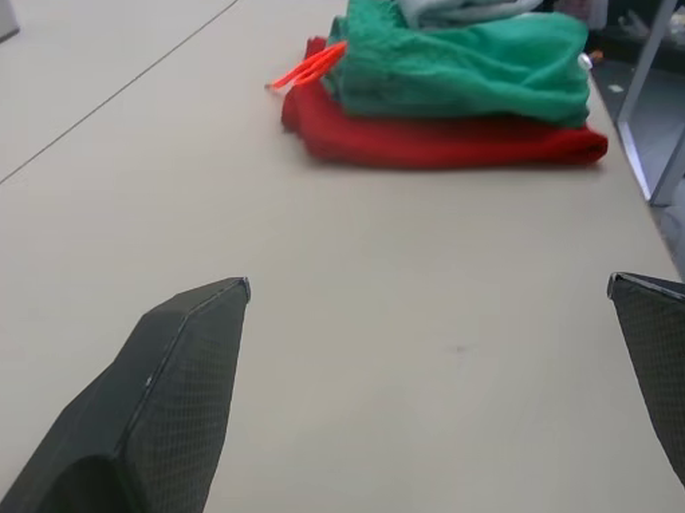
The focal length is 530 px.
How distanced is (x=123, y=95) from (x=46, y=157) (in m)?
0.102

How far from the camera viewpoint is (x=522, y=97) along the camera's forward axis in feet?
1.127

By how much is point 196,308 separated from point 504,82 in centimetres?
32.7

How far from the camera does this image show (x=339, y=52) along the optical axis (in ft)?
1.282

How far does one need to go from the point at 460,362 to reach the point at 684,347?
0.144 meters

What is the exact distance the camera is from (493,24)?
14.80 inches

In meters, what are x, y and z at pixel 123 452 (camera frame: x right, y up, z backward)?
(-0.023, -0.021, -0.057)

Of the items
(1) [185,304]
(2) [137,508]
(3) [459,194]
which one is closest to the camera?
(2) [137,508]

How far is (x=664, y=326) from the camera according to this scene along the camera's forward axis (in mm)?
81

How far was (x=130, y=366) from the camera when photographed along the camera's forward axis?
0.067 metres

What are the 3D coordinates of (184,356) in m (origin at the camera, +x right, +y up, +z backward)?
(-0.021, -0.013, -0.071)

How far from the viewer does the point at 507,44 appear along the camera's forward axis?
0.364 metres

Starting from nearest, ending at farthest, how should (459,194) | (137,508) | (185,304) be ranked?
(137,508), (185,304), (459,194)

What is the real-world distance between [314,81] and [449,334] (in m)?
0.243

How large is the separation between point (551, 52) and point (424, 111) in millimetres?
99

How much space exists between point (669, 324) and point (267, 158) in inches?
11.73

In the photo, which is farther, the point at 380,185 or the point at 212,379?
the point at 380,185

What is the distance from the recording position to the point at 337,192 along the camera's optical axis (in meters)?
0.318

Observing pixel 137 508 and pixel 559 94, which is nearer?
pixel 137 508

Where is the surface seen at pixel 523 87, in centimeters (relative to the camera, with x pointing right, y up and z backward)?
(12.2, 11.4, -34.7)

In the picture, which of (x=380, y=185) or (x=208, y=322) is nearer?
(x=208, y=322)

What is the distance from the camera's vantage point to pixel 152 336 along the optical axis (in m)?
0.072

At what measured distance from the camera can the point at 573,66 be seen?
356 millimetres
